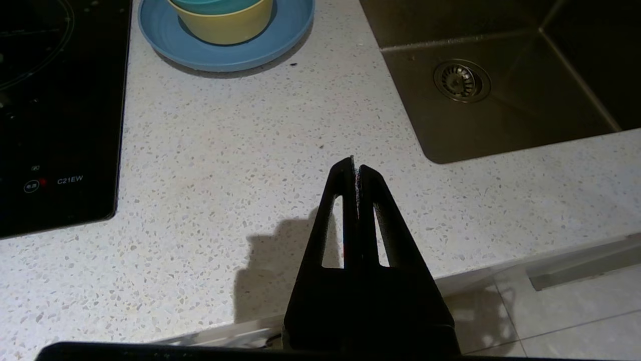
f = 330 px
**What's the camera depth reading for pixel (619, 35)?
[1] 57.2 cm
[2] 191.3 cm
[3] 104.7 cm**
1

**Given pixel (225, 232) and pixel (327, 137), return the one closer to the camera.
[1] pixel (327, 137)
[2] pixel (225, 232)**
2

**Quick one: pixel (185, 110) or pixel (172, 237), which is farther out from the camera?
[1] pixel (172, 237)
[2] pixel (185, 110)**
2

**Camera-to-pixel (201, 307) range?
[1] 23.8 cm
[2] 15.0 cm
[3] 9.4 cm
[4] 37.7 cm**
1

